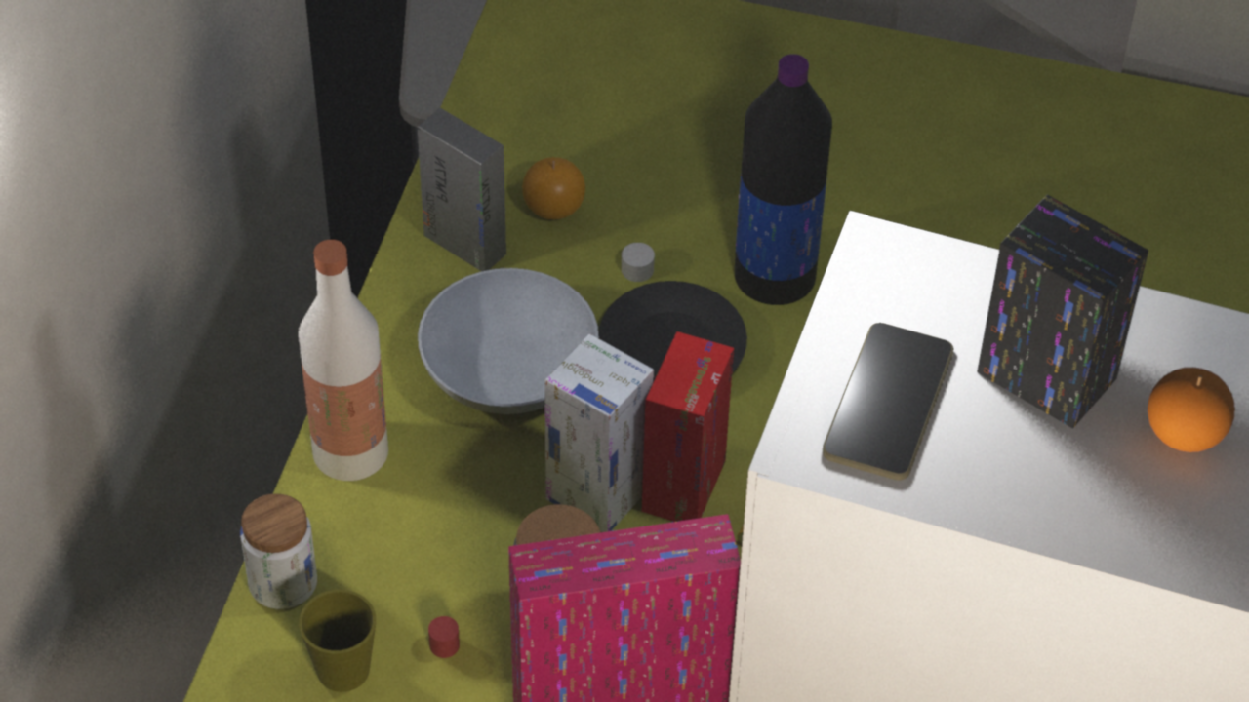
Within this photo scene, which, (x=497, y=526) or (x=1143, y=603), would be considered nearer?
(x=1143, y=603)

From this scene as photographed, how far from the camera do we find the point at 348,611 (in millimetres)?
2514

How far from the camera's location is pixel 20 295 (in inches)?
103.36

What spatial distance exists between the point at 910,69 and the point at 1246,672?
1.129 metres

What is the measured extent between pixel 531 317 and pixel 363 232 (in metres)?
1.349

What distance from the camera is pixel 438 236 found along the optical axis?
9.430ft

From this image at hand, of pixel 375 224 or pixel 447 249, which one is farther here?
pixel 375 224

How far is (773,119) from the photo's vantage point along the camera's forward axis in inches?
104.42

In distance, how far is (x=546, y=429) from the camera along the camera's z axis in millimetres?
2581

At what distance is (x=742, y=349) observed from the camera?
109.42 inches

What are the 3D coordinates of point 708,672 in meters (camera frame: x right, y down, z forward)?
(0.075, 0.288, 2.398)

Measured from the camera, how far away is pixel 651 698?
2413mm

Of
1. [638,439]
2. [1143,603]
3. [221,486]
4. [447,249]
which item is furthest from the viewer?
[221,486]

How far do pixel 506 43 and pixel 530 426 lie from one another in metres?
0.562

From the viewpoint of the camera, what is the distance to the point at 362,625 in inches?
99.05

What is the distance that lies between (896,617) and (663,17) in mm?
1107

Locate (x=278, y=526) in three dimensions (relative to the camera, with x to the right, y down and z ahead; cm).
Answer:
(-32.4, 16.5, 251.1)
